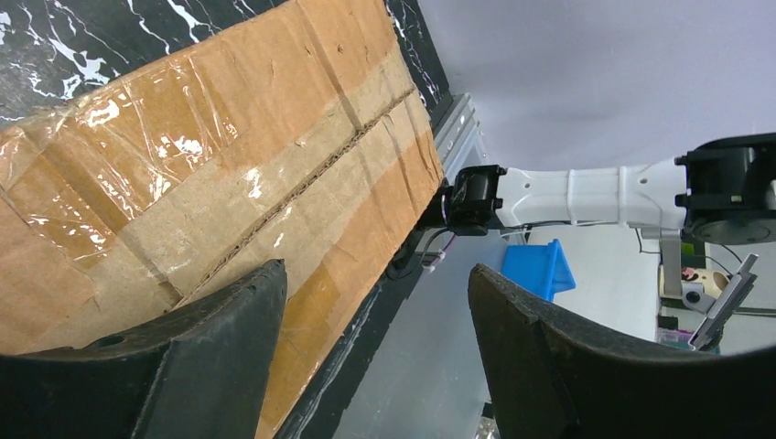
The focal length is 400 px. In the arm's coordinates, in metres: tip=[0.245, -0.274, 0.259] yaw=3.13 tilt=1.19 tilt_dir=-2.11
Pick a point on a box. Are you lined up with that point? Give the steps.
Box: at (246, 155)
Where the gripper would land if lowered straight down: (316, 267)
Gap right in the picture ≈ -0.035 m
Gap up in the picture ≈ 0.042 m
Picture right, in the arm's axes = (cos(yaw), sin(yaw)) = (cos(3.13), sin(3.13)) = (-1.000, 0.012)
Picture up, in the arm's axes = (-sin(yaw), cos(yaw)) = (-0.012, -1.000)
Move = gap right × picture right + gap up × picture up = -0.035 × (-1.000, 0.012) + 0.042 × (-0.012, -1.000) = (0.034, -0.042) m
Goal = tip + move = (0.245, -0.274) + (0.034, -0.042) = (0.279, -0.316) m
Length of the move = √(0.034² + (-0.042)²) = 0.054 m
Lined up (within 0.02 m)? 0.054 ≥ 0.02, so no
